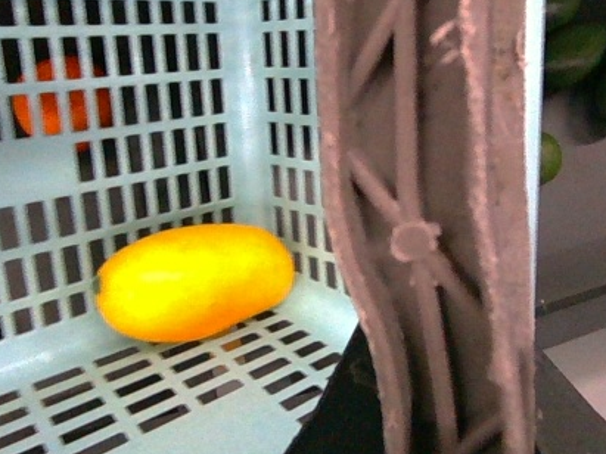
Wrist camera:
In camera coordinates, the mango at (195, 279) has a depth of 29.5 cm.
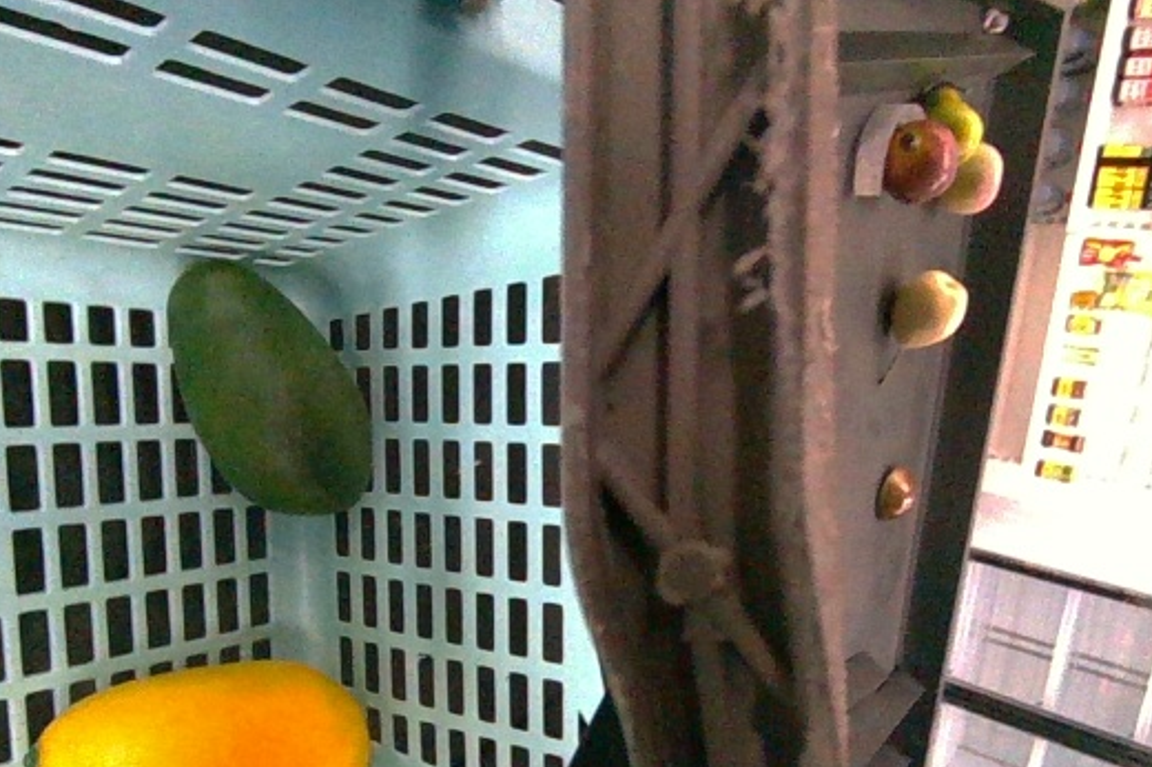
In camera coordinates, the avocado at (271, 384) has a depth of 30.4 cm.
